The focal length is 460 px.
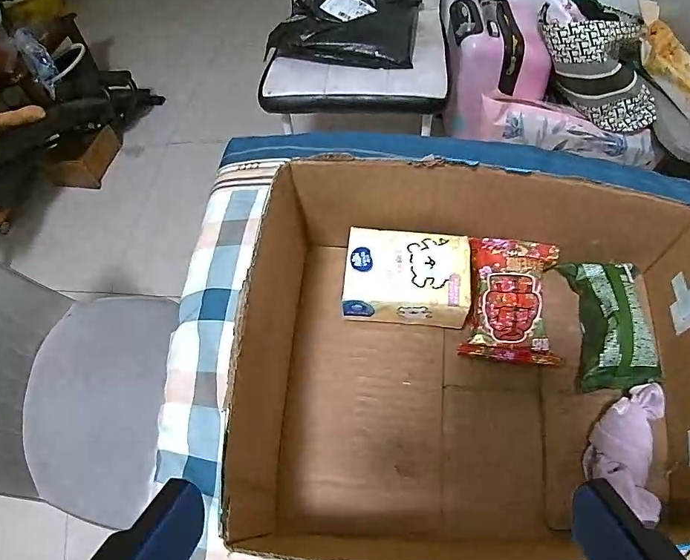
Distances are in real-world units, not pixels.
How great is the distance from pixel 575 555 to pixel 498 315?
0.19m

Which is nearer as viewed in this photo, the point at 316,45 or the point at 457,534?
the point at 457,534

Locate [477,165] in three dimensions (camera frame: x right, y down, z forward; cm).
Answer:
(9.0, -8.2, 30.2)

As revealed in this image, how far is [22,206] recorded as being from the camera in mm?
1529

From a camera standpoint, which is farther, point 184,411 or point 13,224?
point 13,224

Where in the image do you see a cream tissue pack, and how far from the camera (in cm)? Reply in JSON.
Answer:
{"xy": [408, 288], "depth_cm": 32.4}

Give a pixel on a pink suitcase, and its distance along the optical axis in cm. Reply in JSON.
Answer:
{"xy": [493, 60], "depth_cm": 95.4}

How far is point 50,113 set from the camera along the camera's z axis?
1.27 metres

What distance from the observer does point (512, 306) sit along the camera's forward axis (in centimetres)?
33.8

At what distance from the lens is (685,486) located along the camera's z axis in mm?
255

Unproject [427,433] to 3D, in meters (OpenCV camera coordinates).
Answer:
(0.061, 0.113, 0.320)

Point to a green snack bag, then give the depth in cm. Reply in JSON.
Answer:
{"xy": [613, 327], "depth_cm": 29.9}

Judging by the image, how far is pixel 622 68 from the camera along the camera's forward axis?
86.2cm

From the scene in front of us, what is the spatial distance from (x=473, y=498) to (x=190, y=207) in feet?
4.28

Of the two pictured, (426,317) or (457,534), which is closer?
(457,534)

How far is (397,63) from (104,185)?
1138 millimetres

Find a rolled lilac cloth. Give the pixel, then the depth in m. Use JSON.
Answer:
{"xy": [627, 446], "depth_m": 0.260}

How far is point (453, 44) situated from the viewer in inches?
39.72

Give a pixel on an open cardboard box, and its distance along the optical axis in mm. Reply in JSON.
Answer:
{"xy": [263, 320], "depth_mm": 292}

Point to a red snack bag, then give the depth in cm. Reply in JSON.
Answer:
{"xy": [512, 308], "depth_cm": 33.8}

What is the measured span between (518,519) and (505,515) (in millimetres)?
11

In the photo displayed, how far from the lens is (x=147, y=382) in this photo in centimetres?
66.6

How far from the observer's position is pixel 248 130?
1520 millimetres
